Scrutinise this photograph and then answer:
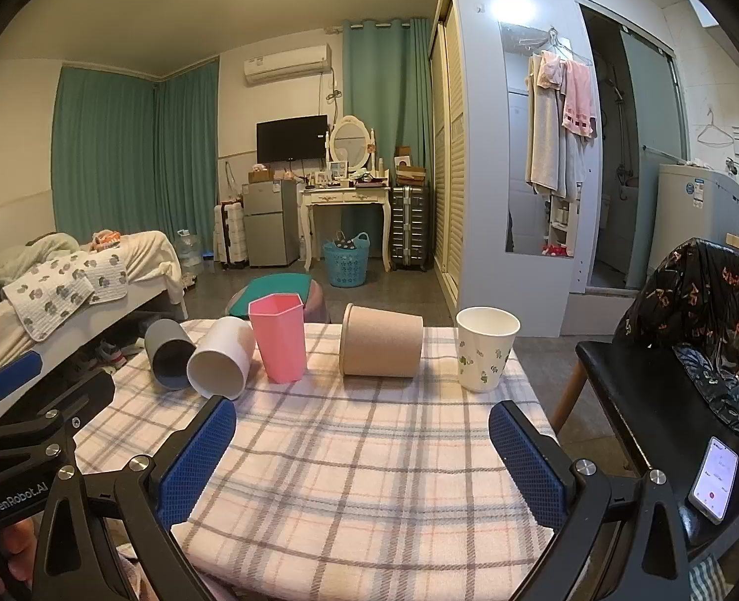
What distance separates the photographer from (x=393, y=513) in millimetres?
190

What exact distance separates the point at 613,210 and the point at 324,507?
3.027 m

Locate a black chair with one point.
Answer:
[660, 404]

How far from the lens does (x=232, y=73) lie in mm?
2401

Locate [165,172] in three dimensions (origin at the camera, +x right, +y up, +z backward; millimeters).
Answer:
(-2510, 1617, -2909)

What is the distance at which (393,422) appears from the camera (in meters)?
0.289

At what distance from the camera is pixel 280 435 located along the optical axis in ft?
0.889

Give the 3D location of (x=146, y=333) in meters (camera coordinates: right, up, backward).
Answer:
(-0.321, -0.044, -0.353)

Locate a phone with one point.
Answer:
(715, 478)

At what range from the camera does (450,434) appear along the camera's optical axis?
268mm

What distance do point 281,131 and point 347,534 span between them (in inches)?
123.46

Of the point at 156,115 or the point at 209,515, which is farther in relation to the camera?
the point at 156,115

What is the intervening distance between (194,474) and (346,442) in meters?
0.214

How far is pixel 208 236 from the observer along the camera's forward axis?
3128 mm

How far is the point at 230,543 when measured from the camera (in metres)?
0.153

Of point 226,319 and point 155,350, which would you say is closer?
point 155,350

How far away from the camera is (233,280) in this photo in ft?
8.116

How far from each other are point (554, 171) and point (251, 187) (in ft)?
7.914
